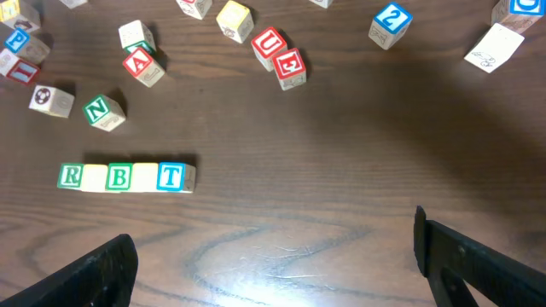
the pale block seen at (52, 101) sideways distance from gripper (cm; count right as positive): -26.7
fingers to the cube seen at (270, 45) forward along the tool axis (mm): 253
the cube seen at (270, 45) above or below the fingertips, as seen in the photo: above
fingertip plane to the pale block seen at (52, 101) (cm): 25.6
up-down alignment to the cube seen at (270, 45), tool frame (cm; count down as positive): -5.2
